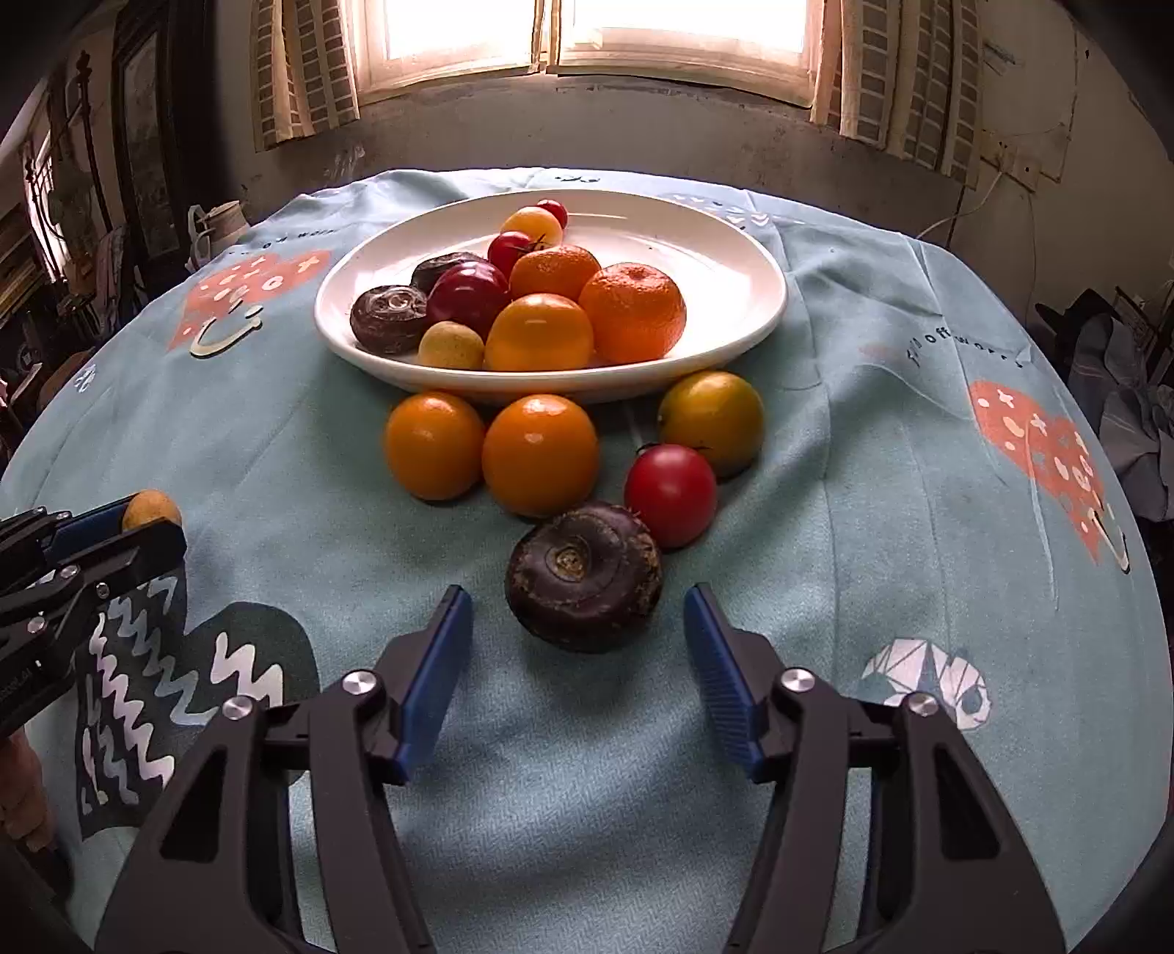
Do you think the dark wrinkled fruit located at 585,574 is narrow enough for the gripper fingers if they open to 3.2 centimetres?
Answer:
No
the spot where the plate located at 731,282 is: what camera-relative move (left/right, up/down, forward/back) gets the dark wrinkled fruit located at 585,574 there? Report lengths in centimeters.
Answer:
Right by 8.6 centimetres, up by 13.9 centimetres, forward by 11.7 centimetres
